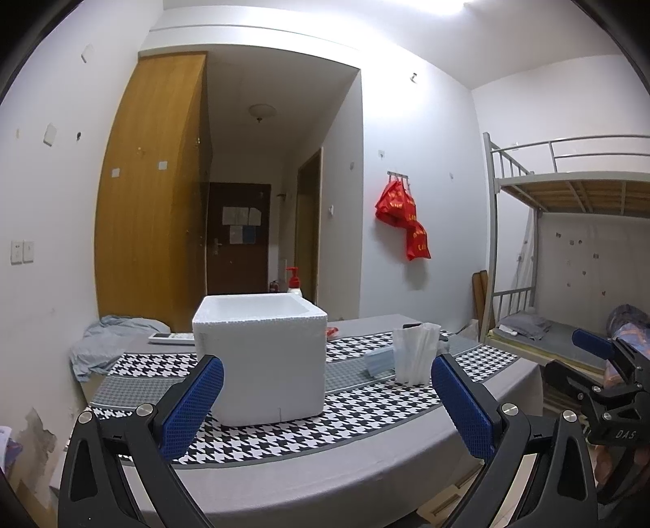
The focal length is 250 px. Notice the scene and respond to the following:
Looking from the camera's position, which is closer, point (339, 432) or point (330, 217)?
point (339, 432)

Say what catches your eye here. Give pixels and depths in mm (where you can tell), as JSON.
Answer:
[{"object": "white tissue pack", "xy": [414, 351], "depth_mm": 423}, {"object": "blue-grey folded cloth", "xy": [379, 360], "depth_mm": 469}, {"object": "light blue garment", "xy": [107, 346]}, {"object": "white foam box", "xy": [263, 357], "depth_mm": 298}]

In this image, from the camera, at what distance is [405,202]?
164.9cm

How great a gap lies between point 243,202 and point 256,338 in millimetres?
3970

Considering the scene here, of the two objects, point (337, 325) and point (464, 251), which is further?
point (464, 251)

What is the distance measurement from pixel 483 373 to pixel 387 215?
1395 millimetres

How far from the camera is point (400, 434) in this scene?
29.5 cm

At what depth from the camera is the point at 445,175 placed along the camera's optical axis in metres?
1.95

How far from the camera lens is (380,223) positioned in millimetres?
1736

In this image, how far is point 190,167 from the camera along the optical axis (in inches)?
68.28

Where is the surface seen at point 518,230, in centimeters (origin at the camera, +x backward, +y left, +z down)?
(-192.2, -192.0, -52.8)

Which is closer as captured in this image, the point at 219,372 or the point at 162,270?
the point at 219,372

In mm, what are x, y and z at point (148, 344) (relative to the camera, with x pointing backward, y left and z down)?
(-527, 472, 164)

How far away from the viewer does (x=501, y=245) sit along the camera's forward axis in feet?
7.01

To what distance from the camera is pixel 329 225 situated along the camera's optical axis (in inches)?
86.99

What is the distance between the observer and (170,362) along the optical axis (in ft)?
1.51

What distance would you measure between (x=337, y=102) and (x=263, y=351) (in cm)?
245.1

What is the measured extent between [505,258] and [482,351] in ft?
7.04
